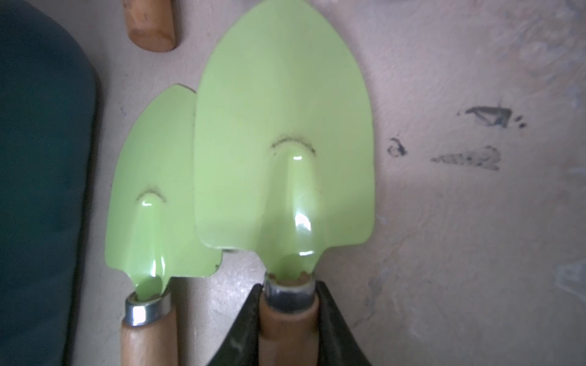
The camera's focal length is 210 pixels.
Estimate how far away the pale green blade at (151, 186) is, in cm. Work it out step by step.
True size: about 8.8 cm
Endpoints: (140, 115), (167, 282)
Apparent size = sqrt((167 - 140)^2 + (282 - 115)^2) = 169 px
Depth = focal length * true size / apparent size = 210 * 8.8 / 169 = 10.9 cm
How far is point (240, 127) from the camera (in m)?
0.084
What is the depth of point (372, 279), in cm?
9.4
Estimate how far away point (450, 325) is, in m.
0.087
